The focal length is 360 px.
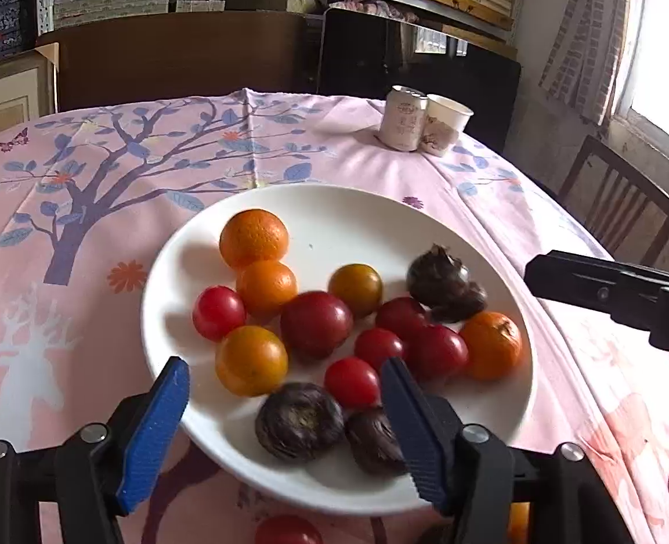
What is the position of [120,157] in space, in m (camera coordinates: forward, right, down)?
(0.354, -0.250, -0.139)

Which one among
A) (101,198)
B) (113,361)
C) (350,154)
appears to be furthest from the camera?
(350,154)

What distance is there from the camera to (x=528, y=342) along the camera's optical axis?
220mm

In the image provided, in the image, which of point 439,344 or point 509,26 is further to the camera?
point 509,26

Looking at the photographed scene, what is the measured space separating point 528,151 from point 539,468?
1.72 meters

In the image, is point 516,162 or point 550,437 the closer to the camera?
point 550,437

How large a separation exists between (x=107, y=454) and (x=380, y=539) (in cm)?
14.7

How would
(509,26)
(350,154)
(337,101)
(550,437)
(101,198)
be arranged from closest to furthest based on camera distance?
(550,437)
(101,198)
(350,154)
(337,101)
(509,26)

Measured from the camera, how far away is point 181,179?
341 mm

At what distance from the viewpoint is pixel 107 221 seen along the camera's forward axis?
0.27 meters

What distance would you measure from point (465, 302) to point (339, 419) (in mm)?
117

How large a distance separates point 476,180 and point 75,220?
50.1 centimetres

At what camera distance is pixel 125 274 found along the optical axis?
230mm

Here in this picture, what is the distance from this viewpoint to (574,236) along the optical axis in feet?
1.40

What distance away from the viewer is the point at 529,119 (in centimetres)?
137.6

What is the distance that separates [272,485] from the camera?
4.98 inches

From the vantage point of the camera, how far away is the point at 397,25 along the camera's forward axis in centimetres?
102.0

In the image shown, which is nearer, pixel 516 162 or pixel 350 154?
pixel 350 154

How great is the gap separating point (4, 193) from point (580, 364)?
0.61 metres

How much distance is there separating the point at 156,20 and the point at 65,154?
805 millimetres

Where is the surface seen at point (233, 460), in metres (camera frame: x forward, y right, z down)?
(0.130, -0.040, 0.079)

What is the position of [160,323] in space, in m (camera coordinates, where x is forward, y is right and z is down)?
(0.177, -0.094, 0.028)

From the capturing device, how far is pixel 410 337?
8.21 inches
